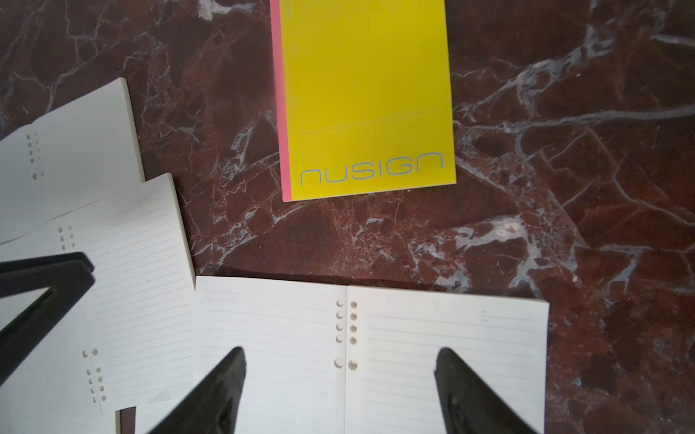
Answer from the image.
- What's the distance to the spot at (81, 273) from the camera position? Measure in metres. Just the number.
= 0.140
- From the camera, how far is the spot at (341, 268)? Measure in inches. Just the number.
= 8.7
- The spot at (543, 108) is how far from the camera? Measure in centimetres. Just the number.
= 18.3
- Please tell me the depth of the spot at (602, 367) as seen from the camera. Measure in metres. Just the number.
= 0.176
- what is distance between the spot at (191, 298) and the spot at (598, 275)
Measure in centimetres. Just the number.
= 34.9
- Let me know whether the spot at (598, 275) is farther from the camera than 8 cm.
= Yes
